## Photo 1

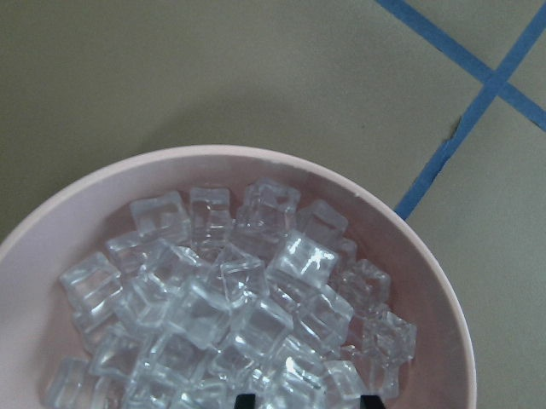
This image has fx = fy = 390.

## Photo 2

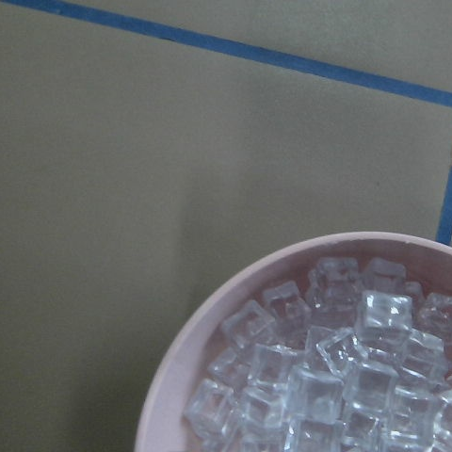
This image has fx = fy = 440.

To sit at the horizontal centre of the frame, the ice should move left.
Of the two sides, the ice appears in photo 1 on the left.
